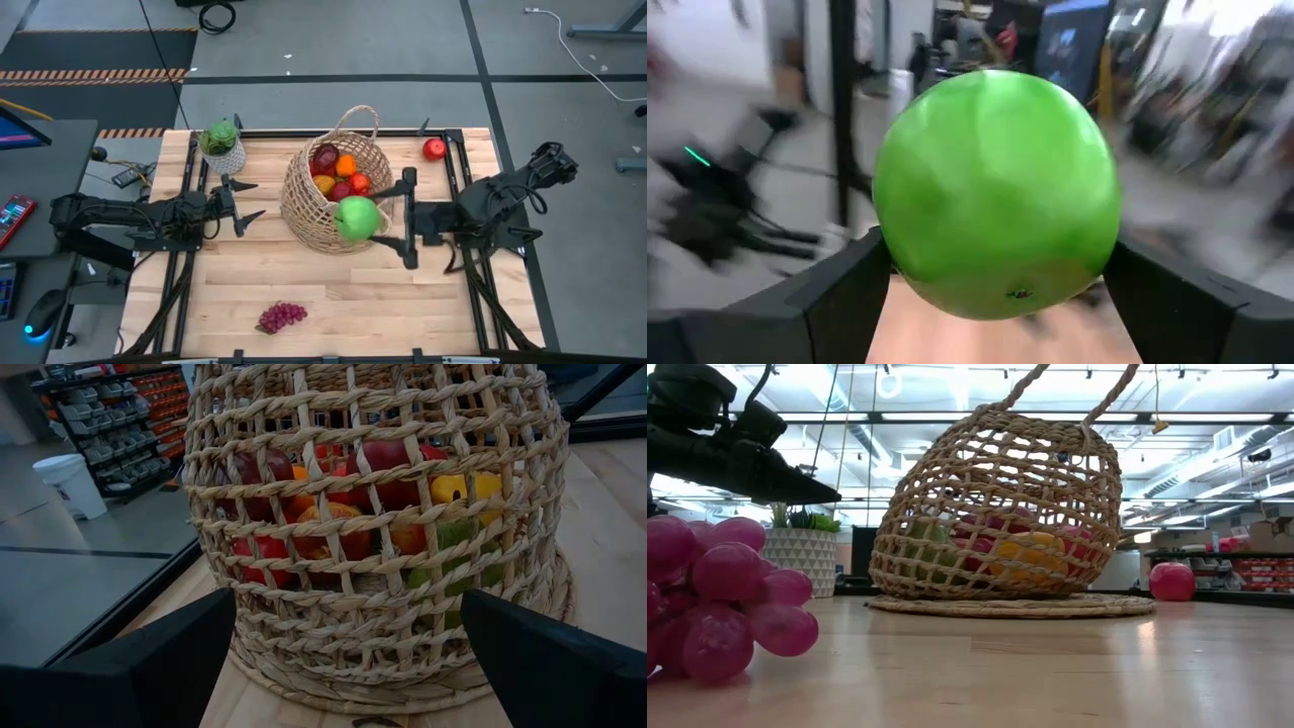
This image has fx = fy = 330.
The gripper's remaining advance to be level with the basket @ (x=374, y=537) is 8 centimeters.
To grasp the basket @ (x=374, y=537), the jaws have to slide right.
